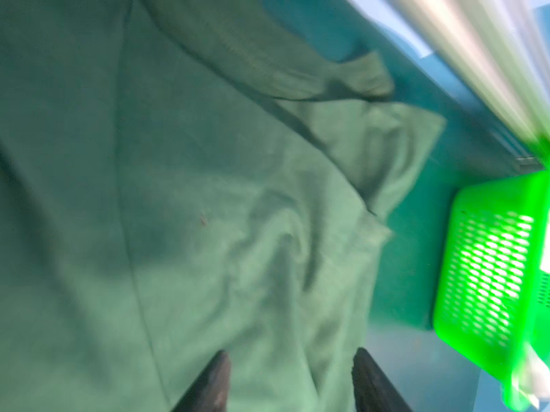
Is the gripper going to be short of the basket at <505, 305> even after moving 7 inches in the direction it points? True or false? false
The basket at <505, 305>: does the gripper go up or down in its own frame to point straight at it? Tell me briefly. You'd move down.
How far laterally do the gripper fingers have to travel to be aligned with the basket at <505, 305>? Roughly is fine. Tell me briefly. Around 9 inches to the right.
